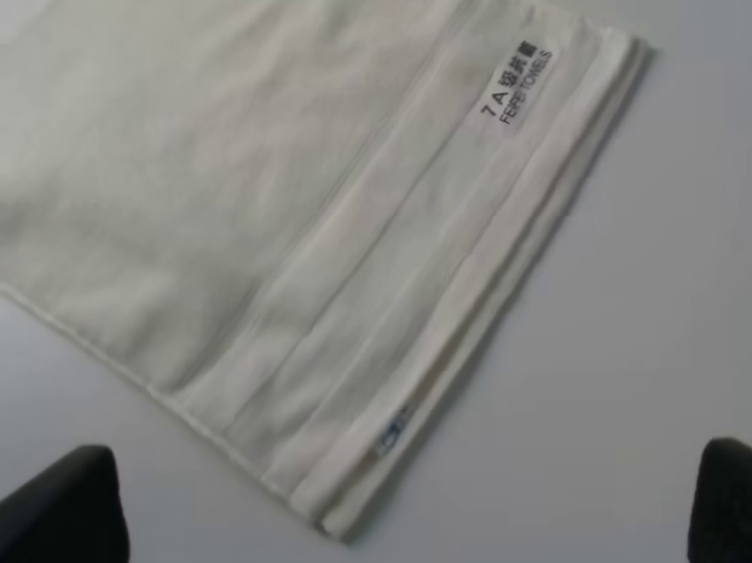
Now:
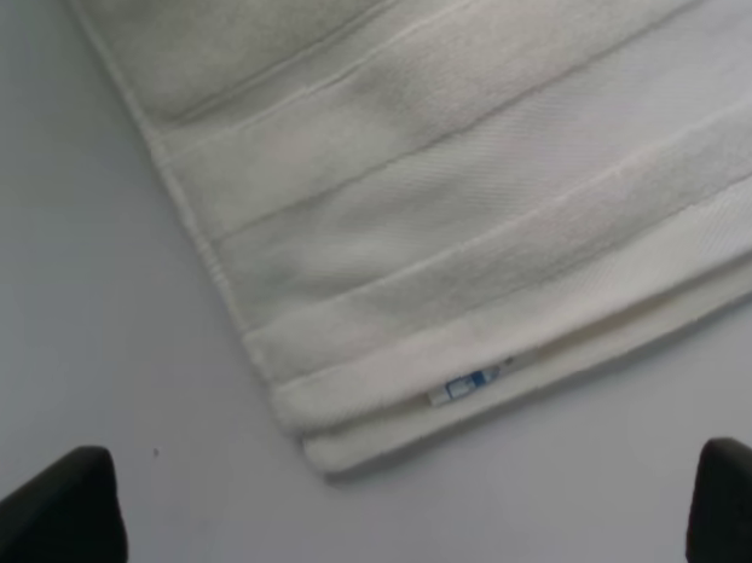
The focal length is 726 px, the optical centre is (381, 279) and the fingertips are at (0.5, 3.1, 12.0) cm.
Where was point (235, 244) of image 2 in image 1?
[234, 430]
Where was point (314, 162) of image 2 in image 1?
[260, 364]
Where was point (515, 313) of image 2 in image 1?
[396, 383]
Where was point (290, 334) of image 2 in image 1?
[286, 461]
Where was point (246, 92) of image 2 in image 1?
[210, 352]
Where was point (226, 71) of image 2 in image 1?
[196, 347]
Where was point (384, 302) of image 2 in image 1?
[327, 416]
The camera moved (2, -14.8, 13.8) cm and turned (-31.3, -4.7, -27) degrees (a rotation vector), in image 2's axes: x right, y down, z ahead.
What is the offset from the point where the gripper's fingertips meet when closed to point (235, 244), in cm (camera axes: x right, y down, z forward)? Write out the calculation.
Match in image 1: (234, 430)
Lens distortion: small
With the camera's turn undone = (234, 430) rotated by (31.3, 4.7, 27) degrees = (330, -39)
Shift in y = -39 - 244 = -283 px
Pixels from centre = -39 - 279 = -318 px
Depth = (focal length × move down - pixels from centre × move ahead) / shift = (726 × (-14.8) - (-318) × 13.8) / (-283) = (-10744.8 - (-4388.4)) / (-283) = -6356.4 / (-283) = 22.5 cm
Right of the camera = (x - centre x) × depth / focal length = (235 - 381) × 22.5 / 726 = -4.5 cm
Down from the camera = (y - centre y) × depth / focal length = (244 - 279) × 22.5 / 726 = -1.1 cm
Offset = (right, down, depth) - fingertips = (-4.5, -1.1, 22.5) - (0.5, 3.1, 12.0) = (-5.0, -4.2, 10.5) cm
Is that point where the fingertips would close? no
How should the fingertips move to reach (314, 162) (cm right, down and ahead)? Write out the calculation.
Match in image 1: (260, 364)
Lens distortion: small
With the camera's turn undone = (260, 364) rotated by (31.3, 4.7, 27) degrees = (382, -96)
Shift in y = -96 - 162 = -258 px
Pixels from centre = -96 - 279 = -375 px
Depth = (focal length × move down - pixels from centre × move ahead) / shift = (726 × (-14.8) - (-375) × 13.8) / (-258) = (-10744.8 - (-5175)) / (-258) = -5569.8 / (-258) = 21.6 cm
Right of the camera = (x - centre x) × depth / focal length = (314 - 381) × 21.6 / 726 = -2.0 cm
Down from the camera = (y - centre y) × depth / focal length = (162 - 279) × 21.6 / 726 = -3.5 cm
Offset = (right, down, depth) - fingertips = (-2.0, -3.5, 21.6) - (0.5, 3.1, 12.0) = (-2.5, -6.6, 9.6) cm
Is that point where the fingertips would close? no
